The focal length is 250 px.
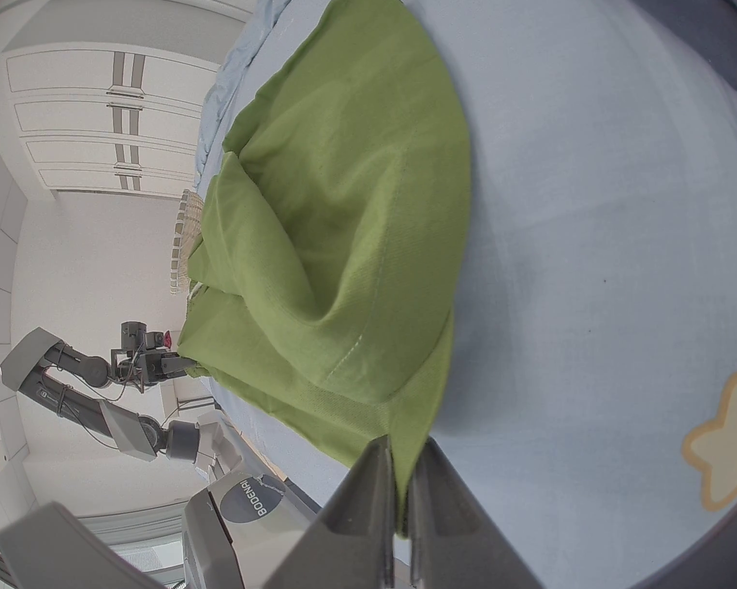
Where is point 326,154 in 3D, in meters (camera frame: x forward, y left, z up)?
(0.113, 0.021, 0.068)

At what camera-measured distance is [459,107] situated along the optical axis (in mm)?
77

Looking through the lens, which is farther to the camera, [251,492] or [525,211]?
[251,492]

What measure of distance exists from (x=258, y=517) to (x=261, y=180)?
302mm

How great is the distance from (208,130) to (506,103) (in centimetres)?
118.8

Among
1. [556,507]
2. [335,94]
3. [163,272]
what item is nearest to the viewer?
[556,507]

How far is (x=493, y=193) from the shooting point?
0.239ft

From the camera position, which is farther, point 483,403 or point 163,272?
point 163,272

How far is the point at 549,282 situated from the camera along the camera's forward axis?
0.196ft

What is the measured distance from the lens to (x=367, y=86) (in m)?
0.10

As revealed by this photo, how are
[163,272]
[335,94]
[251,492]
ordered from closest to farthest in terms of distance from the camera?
[335,94]
[251,492]
[163,272]

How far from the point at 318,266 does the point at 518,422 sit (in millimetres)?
102

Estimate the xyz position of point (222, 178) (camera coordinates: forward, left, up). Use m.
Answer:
(0.156, 0.103, 0.082)

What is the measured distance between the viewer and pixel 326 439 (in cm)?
11.9

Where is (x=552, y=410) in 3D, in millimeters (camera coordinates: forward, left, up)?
(56, -52, -33)

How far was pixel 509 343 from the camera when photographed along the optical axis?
0.07 m

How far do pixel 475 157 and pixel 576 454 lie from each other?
0.10m

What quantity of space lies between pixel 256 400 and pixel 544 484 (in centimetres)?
19.9

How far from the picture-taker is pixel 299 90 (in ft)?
0.48

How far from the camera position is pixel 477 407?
0.243ft

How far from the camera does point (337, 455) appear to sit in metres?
0.11

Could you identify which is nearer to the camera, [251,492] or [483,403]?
[483,403]

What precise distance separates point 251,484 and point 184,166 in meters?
2.29
